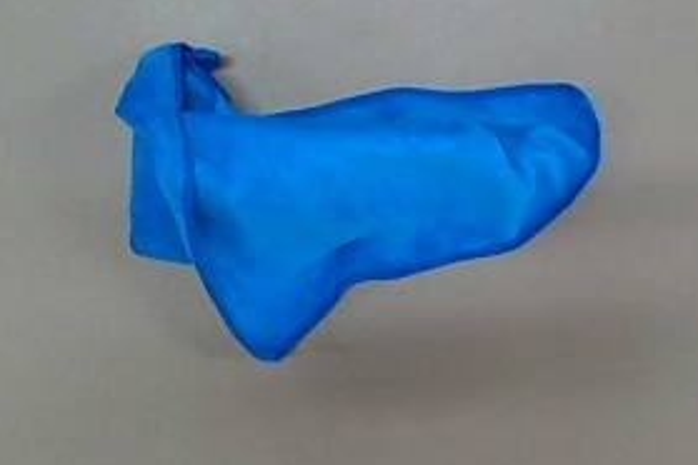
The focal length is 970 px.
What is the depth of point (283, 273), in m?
0.521
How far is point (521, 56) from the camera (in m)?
0.533
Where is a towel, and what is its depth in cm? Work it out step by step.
Position in the image: (291, 208)
Opposite edges: (132, 192), (532, 235)
Size in pixels = √((532 - 132)² + (235 - 192)²) = 402 px
Real size ≈ 21.7 cm
Distance from the camera = focal length × real size / size in pixels = 970 × 21.7 / 402 = 52.4 cm
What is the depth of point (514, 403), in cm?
56.4
